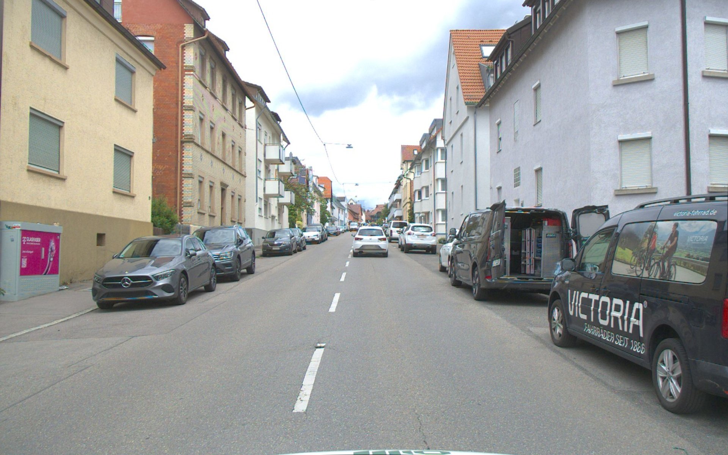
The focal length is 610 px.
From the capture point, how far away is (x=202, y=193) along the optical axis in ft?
103

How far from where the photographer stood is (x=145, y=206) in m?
22.8

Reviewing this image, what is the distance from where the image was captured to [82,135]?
17.8 metres

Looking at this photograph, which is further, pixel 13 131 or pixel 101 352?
pixel 13 131

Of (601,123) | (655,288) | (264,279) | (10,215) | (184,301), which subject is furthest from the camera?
(264,279)

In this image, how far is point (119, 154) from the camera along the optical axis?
67.9ft

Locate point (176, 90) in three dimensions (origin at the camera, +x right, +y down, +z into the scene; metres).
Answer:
(-9.31, -6.11, 29.43)

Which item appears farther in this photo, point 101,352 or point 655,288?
point 101,352

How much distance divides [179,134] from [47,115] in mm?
13658

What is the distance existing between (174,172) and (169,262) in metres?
17.2

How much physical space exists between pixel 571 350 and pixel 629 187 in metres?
10.6

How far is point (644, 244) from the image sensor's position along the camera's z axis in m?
6.19

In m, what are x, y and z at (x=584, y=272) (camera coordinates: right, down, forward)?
(2.67, 0.58, 7.64)

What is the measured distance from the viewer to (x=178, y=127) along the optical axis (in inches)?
1155

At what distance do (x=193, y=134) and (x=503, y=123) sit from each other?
14.7 metres

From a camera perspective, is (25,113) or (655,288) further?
(25,113)

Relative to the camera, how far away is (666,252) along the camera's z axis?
5799 millimetres

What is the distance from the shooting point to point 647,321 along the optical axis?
19.7 ft

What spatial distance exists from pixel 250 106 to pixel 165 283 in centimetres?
3655

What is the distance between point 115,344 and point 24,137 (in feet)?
27.5

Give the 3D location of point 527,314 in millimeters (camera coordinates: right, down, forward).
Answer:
(2926, 1594, 11325)

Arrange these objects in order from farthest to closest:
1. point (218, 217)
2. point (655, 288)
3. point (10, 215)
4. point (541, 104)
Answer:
point (218, 217), point (541, 104), point (10, 215), point (655, 288)

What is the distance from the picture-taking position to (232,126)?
126 ft
